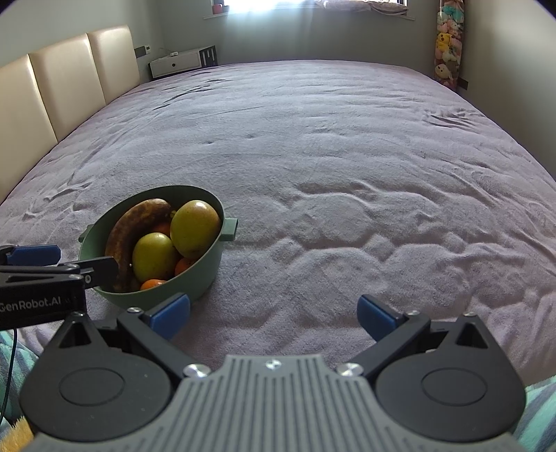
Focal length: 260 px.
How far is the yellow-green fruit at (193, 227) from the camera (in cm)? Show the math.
Real size ≈ 6.5 cm
Endpoints: (175, 247), (213, 208)
Size in pixels = √((213 − 175)² + (247 − 208)²) = 54 px
Distance from the camera = focal length × real size ÷ size in pixels = 260 × 6.5 ÷ 54 = 31.3 cm
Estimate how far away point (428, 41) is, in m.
1.592
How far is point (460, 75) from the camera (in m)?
1.608
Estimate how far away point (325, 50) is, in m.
1.831
